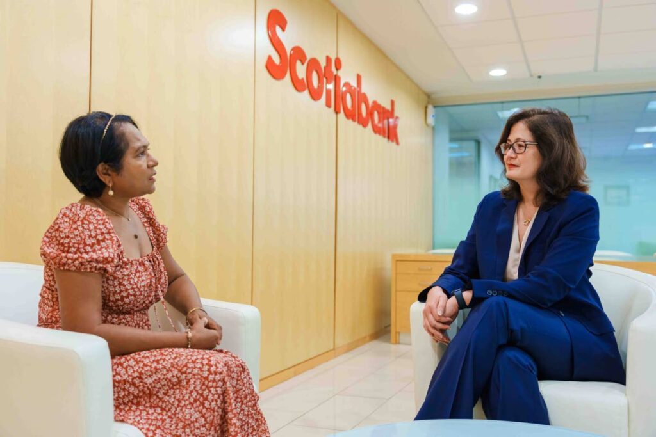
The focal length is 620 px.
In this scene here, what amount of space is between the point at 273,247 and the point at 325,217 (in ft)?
2.85

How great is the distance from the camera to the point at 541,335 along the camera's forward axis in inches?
82.8

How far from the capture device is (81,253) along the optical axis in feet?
5.42

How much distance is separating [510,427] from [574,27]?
15.8ft

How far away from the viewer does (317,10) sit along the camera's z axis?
4691mm

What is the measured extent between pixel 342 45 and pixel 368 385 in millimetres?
2771

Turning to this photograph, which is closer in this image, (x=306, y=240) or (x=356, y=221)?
(x=306, y=240)

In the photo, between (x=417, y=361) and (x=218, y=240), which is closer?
(x=417, y=361)

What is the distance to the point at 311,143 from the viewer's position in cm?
457

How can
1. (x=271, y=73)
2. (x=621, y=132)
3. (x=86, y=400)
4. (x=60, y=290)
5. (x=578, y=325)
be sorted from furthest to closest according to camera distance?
1. (x=621, y=132)
2. (x=271, y=73)
3. (x=578, y=325)
4. (x=60, y=290)
5. (x=86, y=400)

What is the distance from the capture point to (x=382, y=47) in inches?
240

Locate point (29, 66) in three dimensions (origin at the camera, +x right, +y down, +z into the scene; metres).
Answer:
(-1.11, -0.57, 2.31)

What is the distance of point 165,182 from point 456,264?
1.42m

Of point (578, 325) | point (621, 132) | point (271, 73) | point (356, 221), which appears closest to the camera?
point (578, 325)

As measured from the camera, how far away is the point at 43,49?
2.37 metres

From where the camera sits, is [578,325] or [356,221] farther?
[356,221]

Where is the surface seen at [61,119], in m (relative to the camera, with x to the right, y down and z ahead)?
(-1.04, -0.39, 2.45)

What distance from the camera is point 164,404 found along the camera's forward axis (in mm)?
1643

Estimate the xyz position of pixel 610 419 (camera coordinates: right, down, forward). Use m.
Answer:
(0.86, 0.61, 1.90)

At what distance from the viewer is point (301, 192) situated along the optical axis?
4.39 meters

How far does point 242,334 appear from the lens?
6.78 ft

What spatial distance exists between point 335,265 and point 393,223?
1729mm

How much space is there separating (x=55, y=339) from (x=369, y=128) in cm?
467
